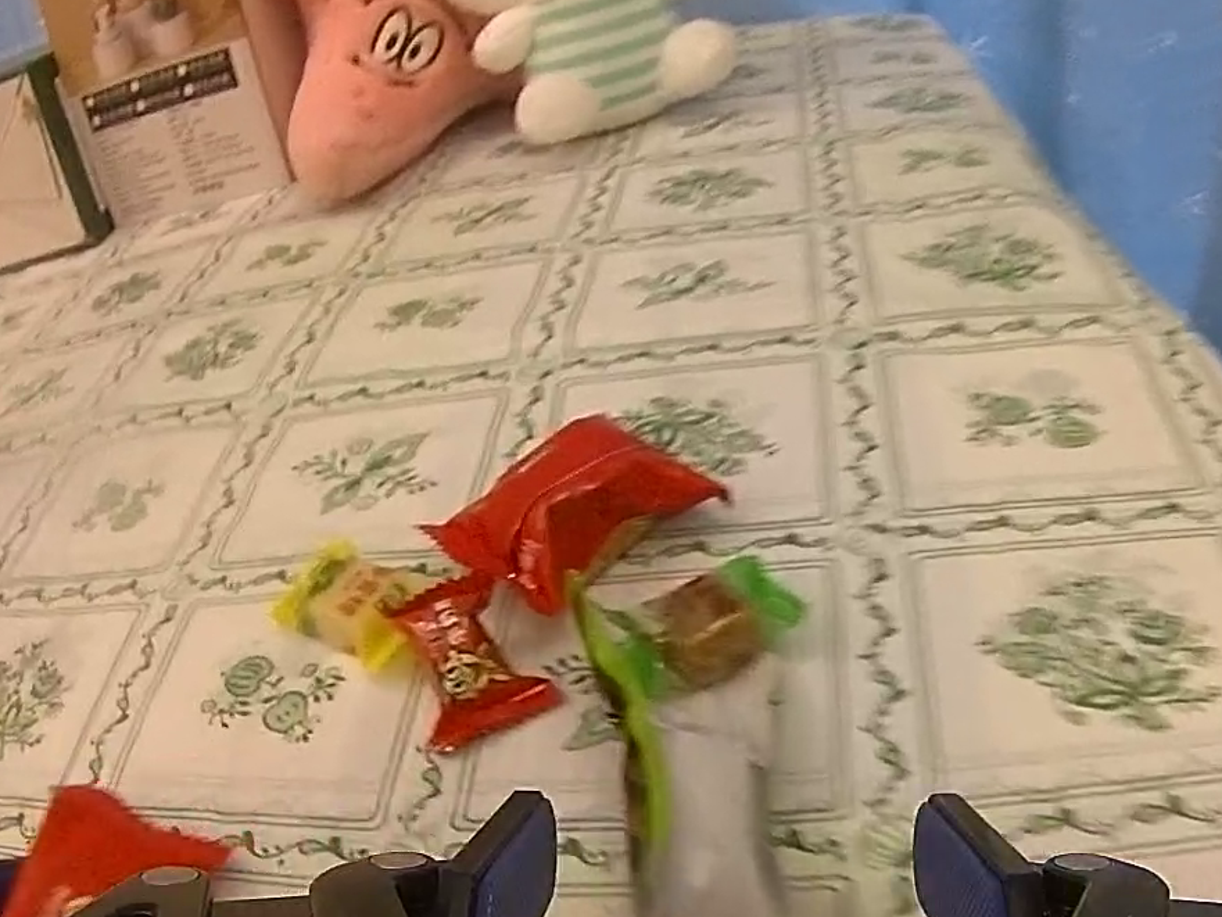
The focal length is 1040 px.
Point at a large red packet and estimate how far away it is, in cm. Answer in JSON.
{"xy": [584, 493], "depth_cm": 24.7}
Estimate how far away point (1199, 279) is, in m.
0.735
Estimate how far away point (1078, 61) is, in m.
0.649
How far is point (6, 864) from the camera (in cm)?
17.8
